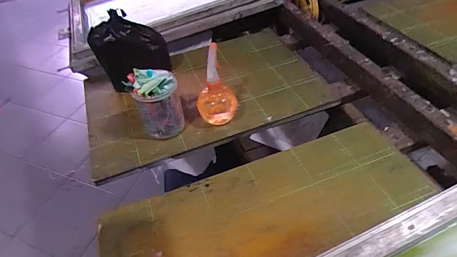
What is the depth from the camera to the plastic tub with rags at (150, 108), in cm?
69.0
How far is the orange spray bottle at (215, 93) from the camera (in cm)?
71.6
